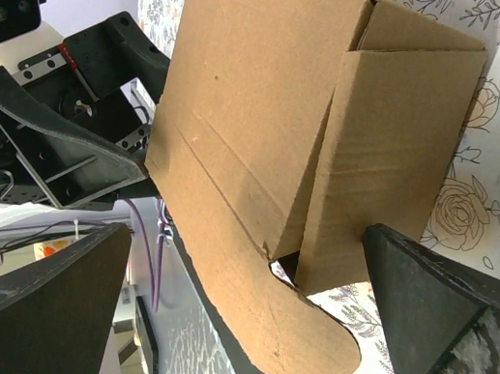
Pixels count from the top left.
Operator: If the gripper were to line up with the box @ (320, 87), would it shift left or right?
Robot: right
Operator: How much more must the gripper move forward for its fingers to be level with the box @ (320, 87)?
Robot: 0.9 inches
